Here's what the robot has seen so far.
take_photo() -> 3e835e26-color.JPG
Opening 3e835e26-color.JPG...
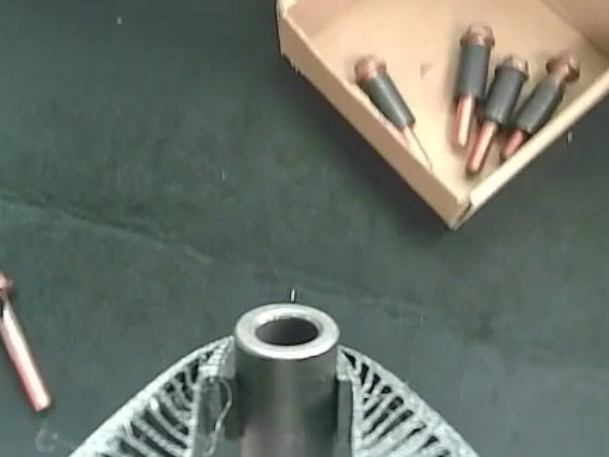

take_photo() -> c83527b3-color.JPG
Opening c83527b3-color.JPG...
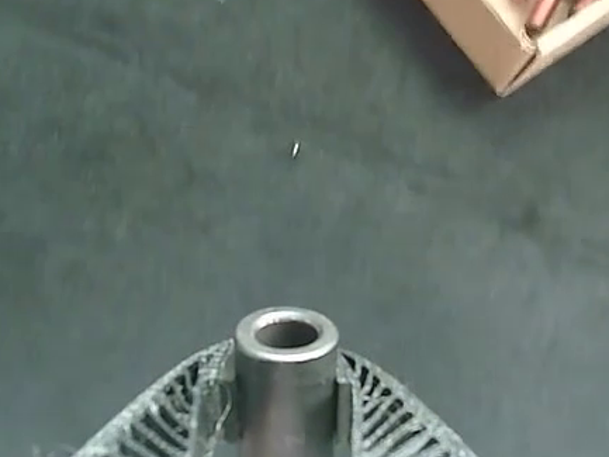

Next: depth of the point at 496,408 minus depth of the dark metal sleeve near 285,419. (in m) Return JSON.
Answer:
{"value_m": 0.150}
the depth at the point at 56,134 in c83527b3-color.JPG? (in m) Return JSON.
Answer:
{"value_m": 0.289}
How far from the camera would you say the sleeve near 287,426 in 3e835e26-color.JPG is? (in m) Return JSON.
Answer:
{"value_m": 0.119}
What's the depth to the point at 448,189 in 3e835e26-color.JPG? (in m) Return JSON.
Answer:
{"value_m": 0.328}
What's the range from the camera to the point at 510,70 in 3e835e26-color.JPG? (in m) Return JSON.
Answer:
{"value_m": 0.376}
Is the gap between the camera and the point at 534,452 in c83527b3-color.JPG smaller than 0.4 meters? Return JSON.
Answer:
{"value": true}
